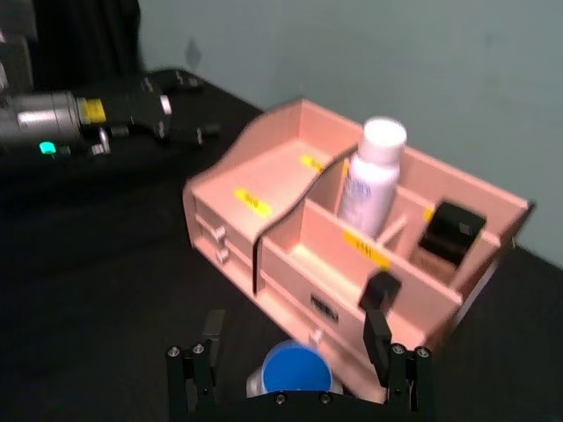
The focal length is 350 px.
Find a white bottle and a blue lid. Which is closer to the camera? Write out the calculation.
White bottle: pixel (368, 195), depth ≈ 29.4 cm
Blue lid: pixel (294, 367), depth ≈ 26.7 cm
Depths: 26.7 < 29.4
Answer: blue lid
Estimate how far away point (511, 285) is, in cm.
40.3
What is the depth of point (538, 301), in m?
0.388
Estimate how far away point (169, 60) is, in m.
0.887
